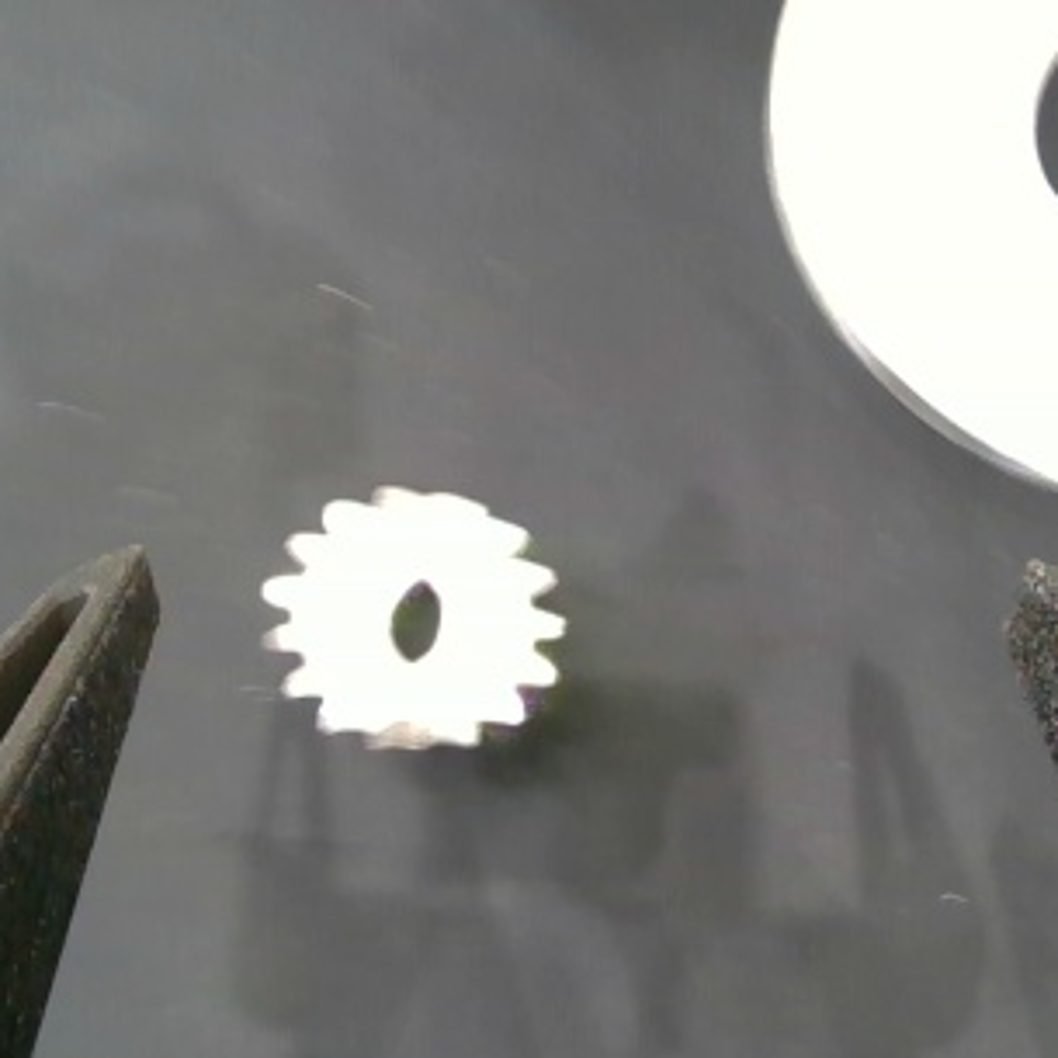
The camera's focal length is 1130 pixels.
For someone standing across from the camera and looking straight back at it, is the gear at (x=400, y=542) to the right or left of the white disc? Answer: right
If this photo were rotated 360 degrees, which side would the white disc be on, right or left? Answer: right
